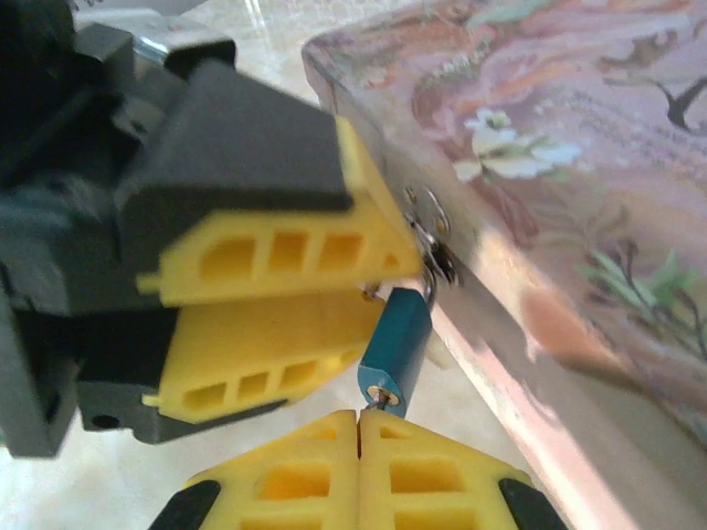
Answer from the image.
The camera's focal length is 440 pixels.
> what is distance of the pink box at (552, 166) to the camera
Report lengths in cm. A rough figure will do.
10
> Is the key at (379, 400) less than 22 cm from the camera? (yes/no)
yes
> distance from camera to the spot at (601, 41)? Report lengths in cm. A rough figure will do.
14
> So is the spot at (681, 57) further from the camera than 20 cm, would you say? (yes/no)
no
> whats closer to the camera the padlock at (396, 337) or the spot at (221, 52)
padlock at (396, 337)
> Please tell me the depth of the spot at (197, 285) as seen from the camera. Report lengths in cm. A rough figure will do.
7
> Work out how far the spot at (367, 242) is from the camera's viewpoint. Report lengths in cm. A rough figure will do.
9
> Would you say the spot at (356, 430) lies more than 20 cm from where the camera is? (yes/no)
no
